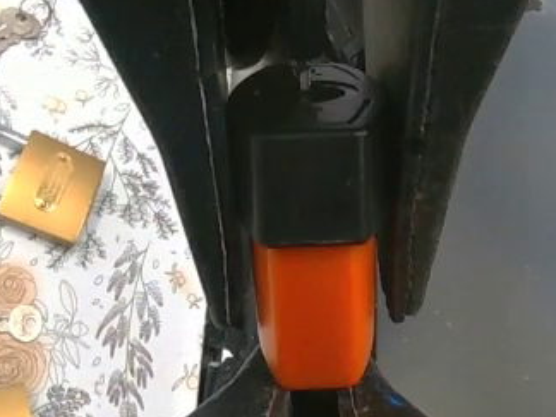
### What's the depth to the surface at <392, 138>? (in inches) Just the number.
3.7

### farther from camera: the surface at <193, 354> than the surface at <162, 4>? Return a boolean.
True

### I'd like the distance from the camera to the surface at <342, 268>. (in inches) Just the number.
3.6

### Estimate the distance from the camera to the surface at <356, 165>. (in inches) Just the number.
3.4

### From where the camera sits, does the surface at <321, 88> lie nearer than the surface at <107, 114>? Return a boolean.
True

### How far from the surface at <193, 354> is the surface at <107, 114>? (in inches) Just the number.
6.4

### Between the surface at <342, 268> and the surface at <356, 165>, how far is it? (in inches) Just the number.
0.6

### Estimate the real-world distance between the surface at <162, 4> and the surface at <321, 88>. (in inches) Just the number.
0.9

